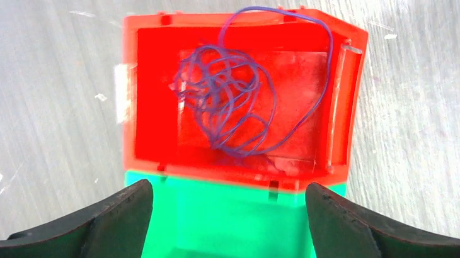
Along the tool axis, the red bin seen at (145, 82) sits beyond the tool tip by 104 mm.
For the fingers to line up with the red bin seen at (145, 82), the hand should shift 68 mm to the left.
